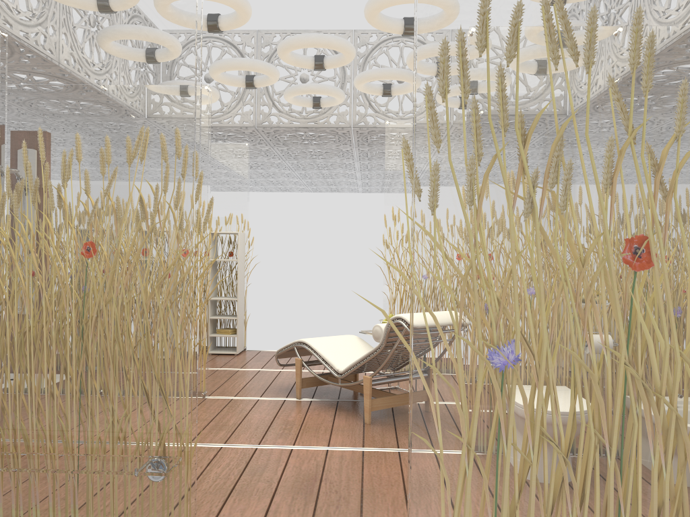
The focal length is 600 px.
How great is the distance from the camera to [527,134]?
1154mm

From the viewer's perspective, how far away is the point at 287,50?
5.25m

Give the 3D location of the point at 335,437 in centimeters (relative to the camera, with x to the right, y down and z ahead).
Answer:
(-6, 118, 395)

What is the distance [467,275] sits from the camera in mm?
1160

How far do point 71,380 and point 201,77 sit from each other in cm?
137

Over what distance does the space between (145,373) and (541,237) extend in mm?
1840

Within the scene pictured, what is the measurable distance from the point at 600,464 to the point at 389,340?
3071 millimetres

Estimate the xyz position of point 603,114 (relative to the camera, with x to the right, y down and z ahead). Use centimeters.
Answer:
(50, -28, 115)

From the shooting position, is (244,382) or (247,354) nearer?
(244,382)

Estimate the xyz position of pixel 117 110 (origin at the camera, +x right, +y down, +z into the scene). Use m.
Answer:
(-0.93, -0.61, 2.46)

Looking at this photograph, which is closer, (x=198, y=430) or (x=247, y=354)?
(x=198, y=430)

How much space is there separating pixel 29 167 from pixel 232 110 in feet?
17.4

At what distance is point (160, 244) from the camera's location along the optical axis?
2.45m

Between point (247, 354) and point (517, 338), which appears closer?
point (517, 338)

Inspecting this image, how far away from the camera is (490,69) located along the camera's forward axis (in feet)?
3.79

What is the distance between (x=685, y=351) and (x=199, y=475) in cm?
274

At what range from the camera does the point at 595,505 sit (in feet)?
3.77

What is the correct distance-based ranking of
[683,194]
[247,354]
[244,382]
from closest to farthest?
[683,194]
[244,382]
[247,354]

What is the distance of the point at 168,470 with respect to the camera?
2.23 metres

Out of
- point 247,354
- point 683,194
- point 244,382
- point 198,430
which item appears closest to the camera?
point 683,194

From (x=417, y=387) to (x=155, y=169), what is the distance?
170 cm

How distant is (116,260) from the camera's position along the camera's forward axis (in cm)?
246

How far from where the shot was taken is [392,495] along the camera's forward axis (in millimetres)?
2993
